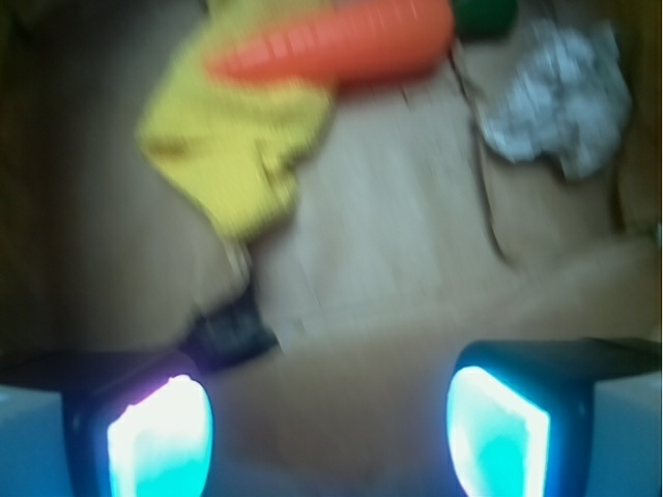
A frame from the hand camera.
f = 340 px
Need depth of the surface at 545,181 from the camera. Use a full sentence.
The distance from the camera to the surface at 545,181 is 13.3 centimeters.
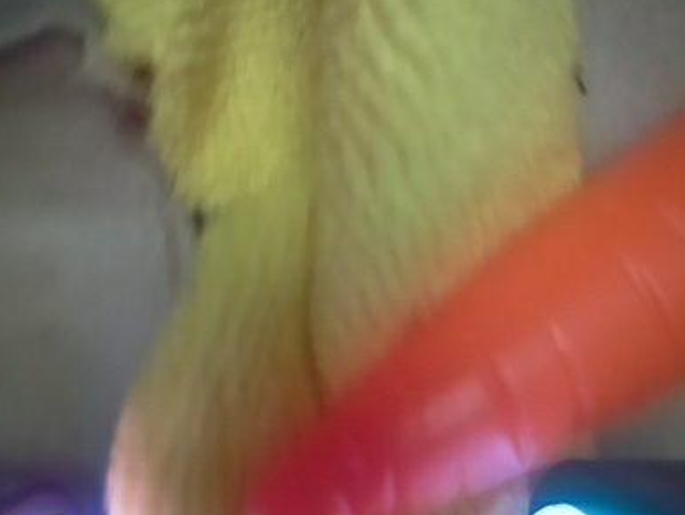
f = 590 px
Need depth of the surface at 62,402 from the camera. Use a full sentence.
The distance from the camera to the surface at 62,402 is 7.7 centimeters.
